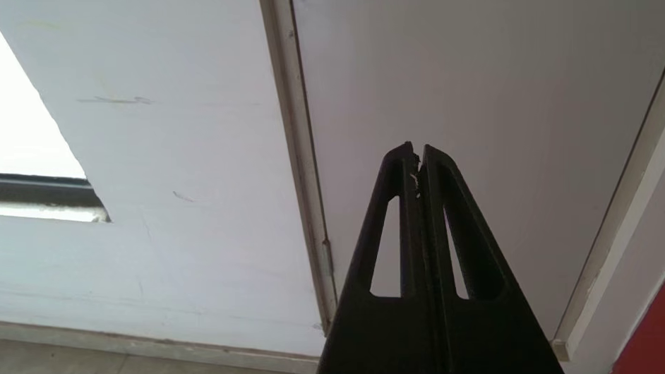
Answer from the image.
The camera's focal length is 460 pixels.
| depth offset the surface at [17, 158] relative to the surface at [298, 58] (cm) | 31.6 |
| the surface at [351, 185] depth estimate (cm) | 82.3 |
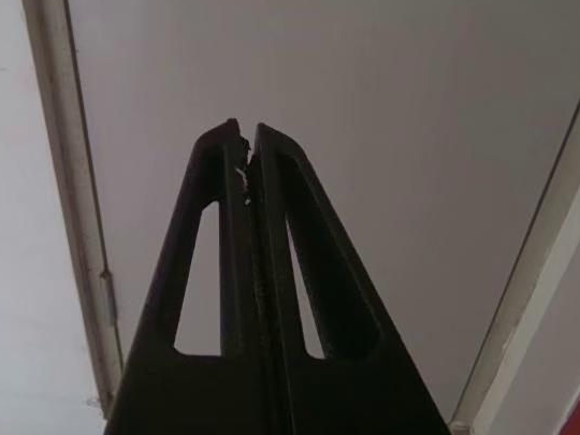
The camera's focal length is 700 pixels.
| the surface at [570, 15] depth estimate (cm) | 66.5 |
